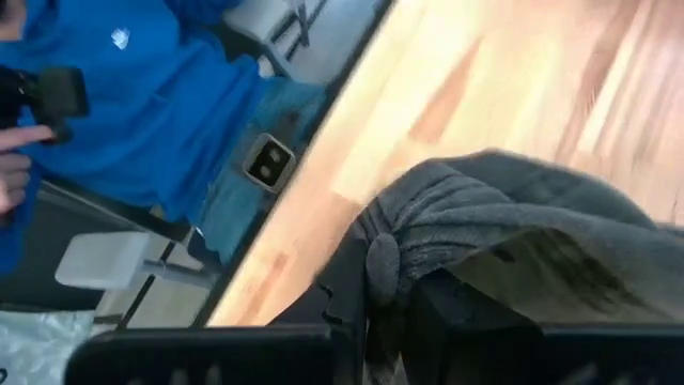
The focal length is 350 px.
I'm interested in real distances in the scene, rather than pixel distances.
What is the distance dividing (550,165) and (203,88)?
0.62m

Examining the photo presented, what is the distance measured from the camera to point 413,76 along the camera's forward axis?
1.082 feet

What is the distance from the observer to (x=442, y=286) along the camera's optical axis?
72 mm

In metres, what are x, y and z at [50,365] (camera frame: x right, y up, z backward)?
(-1.505, -0.874, -1.735)

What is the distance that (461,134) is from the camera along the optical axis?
277 mm

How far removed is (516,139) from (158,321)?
1.84m

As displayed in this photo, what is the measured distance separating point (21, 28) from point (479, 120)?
0.76 metres

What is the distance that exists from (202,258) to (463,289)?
0.87m

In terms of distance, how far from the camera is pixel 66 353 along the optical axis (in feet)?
5.82

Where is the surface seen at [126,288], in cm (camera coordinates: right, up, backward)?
(-36.8, -15.9, -57.1)

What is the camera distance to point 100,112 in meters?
0.60

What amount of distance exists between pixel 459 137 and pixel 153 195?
2.162 ft

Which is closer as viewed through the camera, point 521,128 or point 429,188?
point 429,188

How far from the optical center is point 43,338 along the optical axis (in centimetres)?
168.0

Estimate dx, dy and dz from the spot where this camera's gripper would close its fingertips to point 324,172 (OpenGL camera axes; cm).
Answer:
(-3.3, 3.8, -22.8)

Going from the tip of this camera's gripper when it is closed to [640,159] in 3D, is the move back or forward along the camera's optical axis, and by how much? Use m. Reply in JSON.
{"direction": "forward", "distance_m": 0.097}

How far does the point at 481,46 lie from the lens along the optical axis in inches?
11.91

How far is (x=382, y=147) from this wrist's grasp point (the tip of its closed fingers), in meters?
0.21

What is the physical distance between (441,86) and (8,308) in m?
2.09

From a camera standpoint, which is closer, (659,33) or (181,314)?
(659,33)

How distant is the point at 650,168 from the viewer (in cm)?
20.2

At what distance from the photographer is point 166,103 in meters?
0.63

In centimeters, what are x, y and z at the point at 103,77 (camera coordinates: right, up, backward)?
(-43.3, 20.3, -60.5)

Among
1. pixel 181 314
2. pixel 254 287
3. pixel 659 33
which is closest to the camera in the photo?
pixel 659 33

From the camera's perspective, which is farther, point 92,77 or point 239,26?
point 239,26

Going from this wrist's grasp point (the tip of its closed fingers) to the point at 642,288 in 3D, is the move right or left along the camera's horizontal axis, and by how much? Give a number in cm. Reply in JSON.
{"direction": "right", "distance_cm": 7.5}

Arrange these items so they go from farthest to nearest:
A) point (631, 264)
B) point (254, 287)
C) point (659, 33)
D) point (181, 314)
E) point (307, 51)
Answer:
point (307, 51), point (181, 314), point (254, 287), point (659, 33), point (631, 264)
